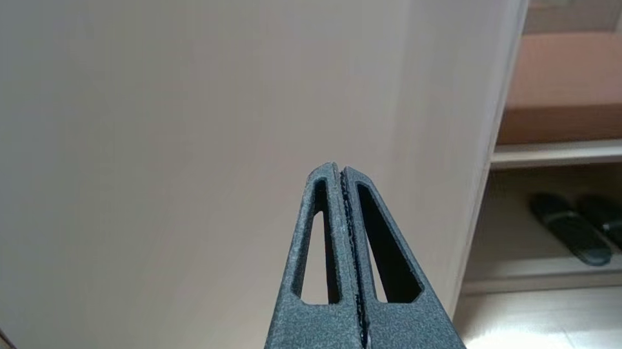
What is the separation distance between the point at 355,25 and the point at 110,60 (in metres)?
0.289

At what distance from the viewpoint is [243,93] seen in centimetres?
51.5

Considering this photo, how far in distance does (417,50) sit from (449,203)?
0.225m

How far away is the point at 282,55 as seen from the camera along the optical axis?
49.0 cm

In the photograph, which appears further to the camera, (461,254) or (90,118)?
(461,254)

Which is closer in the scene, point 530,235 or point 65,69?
point 65,69

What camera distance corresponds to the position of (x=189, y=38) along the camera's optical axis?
47.9 cm

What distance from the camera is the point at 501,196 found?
4.125ft

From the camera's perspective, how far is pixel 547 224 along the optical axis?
1.150 m

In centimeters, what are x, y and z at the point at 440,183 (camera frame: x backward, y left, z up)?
(-57.4, -17.7, -1.5)

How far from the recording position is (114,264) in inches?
26.82

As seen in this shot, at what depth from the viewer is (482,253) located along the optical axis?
1.094m

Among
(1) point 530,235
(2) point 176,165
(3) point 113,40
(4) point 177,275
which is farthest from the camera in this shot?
(1) point 530,235

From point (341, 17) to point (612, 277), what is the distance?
40.69 inches

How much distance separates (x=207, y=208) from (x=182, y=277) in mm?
164

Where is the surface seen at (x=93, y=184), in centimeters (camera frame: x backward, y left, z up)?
(-59.3, 31.5, -1.5)

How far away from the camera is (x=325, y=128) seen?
539 mm
